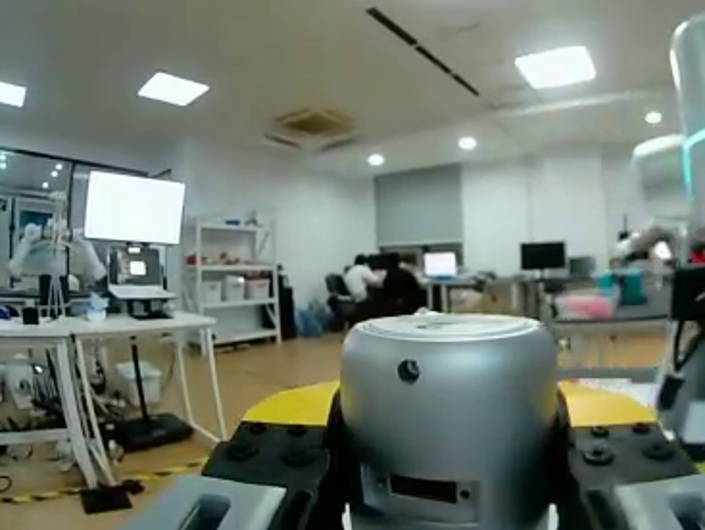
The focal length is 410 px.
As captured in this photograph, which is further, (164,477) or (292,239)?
(292,239)

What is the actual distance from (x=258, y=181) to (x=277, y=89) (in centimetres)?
201.3

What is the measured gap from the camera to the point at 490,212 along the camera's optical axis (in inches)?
208.30

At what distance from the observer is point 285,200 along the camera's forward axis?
571.4 centimetres

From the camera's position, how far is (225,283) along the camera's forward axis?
4.757 meters

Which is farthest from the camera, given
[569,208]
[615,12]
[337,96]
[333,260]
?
[333,260]

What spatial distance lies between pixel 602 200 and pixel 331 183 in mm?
3935

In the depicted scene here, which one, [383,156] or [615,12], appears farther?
[383,156]

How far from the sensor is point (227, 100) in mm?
3806

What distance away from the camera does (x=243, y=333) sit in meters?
4.953

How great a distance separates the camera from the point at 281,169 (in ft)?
18.644

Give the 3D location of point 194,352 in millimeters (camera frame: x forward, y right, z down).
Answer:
(4380, -1842, 1018)

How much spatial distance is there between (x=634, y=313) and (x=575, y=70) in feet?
7.972

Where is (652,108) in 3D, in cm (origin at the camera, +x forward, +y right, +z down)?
(314.0, 304.6, -159.6)

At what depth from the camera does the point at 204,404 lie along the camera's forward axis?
9.191 ft

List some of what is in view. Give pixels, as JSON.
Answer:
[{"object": "probe", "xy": [448, 488]}]

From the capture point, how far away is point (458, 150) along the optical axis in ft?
16.801

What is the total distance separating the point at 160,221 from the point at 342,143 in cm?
334.0
